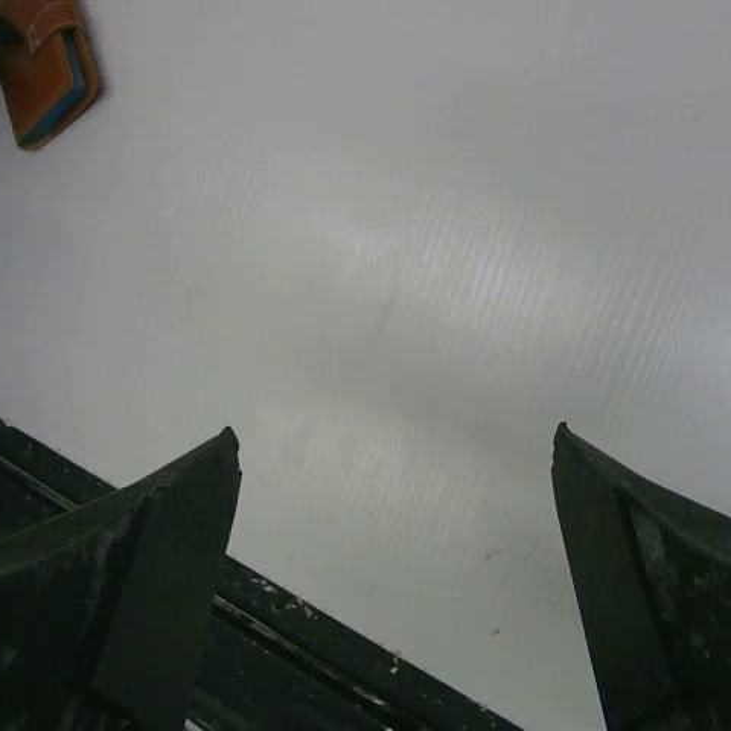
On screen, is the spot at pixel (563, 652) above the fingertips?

No.

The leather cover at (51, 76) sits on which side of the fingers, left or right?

I'm going with left.

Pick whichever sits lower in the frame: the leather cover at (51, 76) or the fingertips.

The fingertips are lower in the frame.

